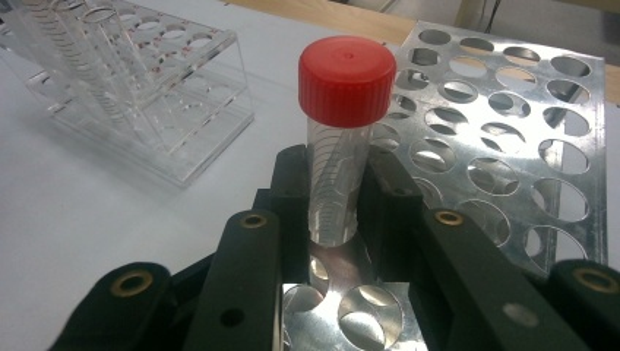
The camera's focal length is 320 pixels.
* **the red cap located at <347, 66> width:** 0.02 m
